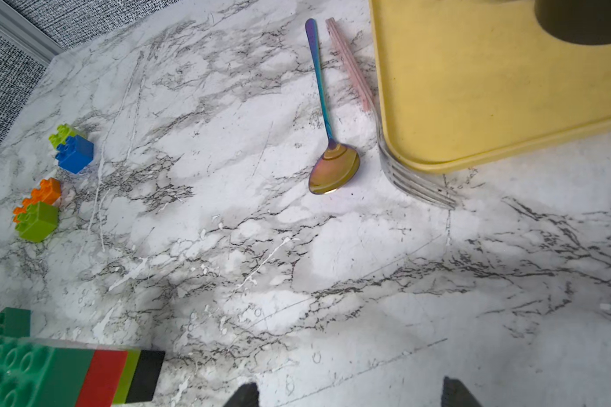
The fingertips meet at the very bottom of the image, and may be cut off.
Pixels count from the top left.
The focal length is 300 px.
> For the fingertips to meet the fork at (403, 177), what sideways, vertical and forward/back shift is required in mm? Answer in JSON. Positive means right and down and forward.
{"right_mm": 33, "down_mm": -36, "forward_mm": 116}
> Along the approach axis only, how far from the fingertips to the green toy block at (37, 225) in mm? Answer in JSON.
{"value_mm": 247}
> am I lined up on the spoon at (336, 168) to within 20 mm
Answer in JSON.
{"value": false}
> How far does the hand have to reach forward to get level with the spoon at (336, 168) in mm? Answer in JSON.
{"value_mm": 137}
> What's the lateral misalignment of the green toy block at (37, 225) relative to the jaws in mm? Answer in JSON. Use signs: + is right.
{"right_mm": -366}
